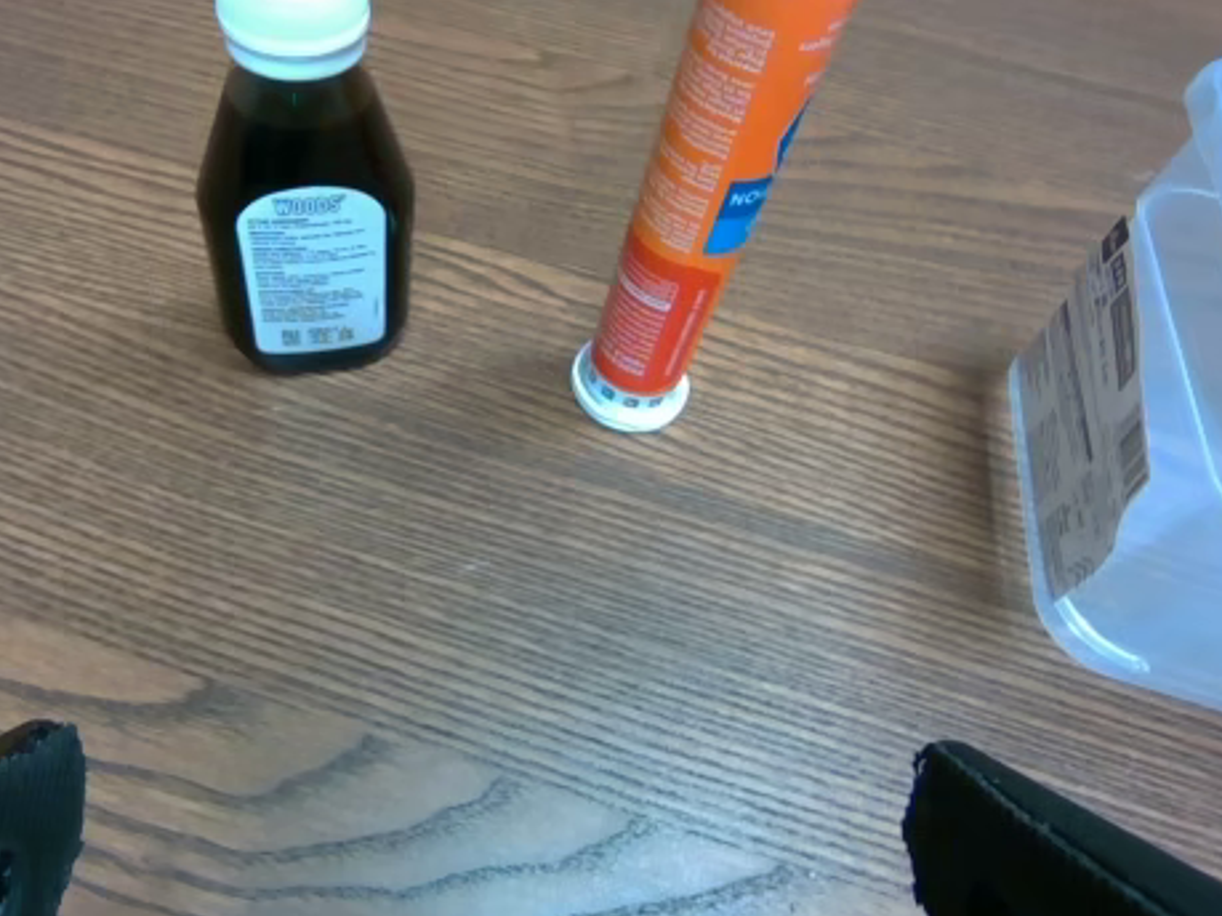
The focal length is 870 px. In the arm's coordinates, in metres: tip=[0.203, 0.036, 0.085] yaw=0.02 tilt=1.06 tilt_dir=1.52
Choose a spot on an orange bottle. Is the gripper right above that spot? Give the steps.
Orange bottle: pixel (765, 27)
Going straight down, the gripper lands at: (430, 903)
Error right in the image ≈ 0.047 m
Error up in the image ≈ 0.125 m
Image right, in the arm's axes = (cos(yaw), sin(yaw)) = (cos(0.02), sin(0.02)) = (1.000, 0.020)
Image up, in the arm's axes = (-sin(yaw), cos(yaw)) = (-0.020, 1.000)
Move = error right · image right + error up · image up = 0.047 · (1.000, 0.020) + 0.125 · (-0.020, 1.000) = (0.044, 0.126) m
Goal = tip + move = (0.203, 0.036) + (0.044, 0.126) = (0.247, 0.162) m
Length of the move = √(0.044² + 0.126²) = 0.133 m
Lined up (within 0.02 m)? 0.133 ≥ 0.02, so no
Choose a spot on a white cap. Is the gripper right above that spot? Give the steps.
White cap: pixel (296, 27)
Going straight down, the gripper lands at: (430, 903)
Error right in the image ≈ -0.038 m
Error up in the image ≈ 0.139 m
Image right, in the arm's axes = (cos(yaw), sin(yaw)) = (cos(0.02), sin(0.02)) = (1.000, 0.020)
Image up, in the arm's axes = (-sin(yaw), cos(yaw)) = (-0.020, 1.000)
Move = error right · image right + error up · image up = -0.038 · (1.000, 0.020) + 0.139 · (-0.020, 1.000) = (-0.041, 0.138) m
Goal = tip + move = (0.203, 0.036) + (-0.041, 0.138) = (0.162, 0.174) m
Length of the move = √((-0.041)² + 0.138²) = 0.144 m
Lined up (within 0.02 m)? 0.144 ≥ 0.02, so no
